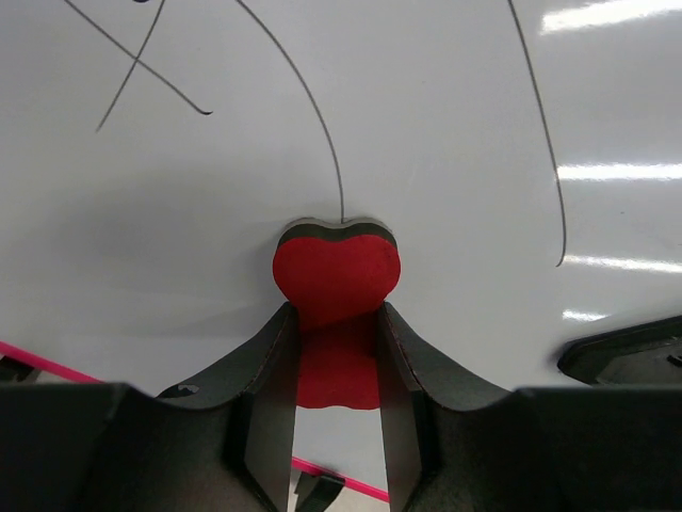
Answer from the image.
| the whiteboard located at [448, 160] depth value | 13.0 cm |
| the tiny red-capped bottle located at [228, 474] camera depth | can't see any tiny red-capped bottle |
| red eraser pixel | [337, 276] |
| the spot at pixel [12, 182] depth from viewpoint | 13.4 cm |
